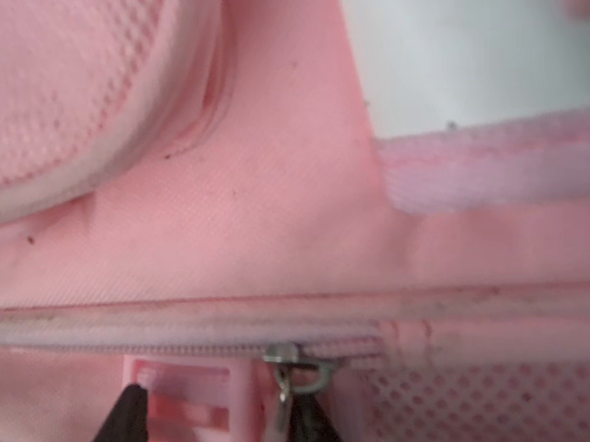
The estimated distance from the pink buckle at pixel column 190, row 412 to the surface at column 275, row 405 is 18 millimetres.
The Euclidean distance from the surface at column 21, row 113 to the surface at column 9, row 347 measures 67 millimetres.
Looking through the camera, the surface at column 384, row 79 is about 59 millimetres away.
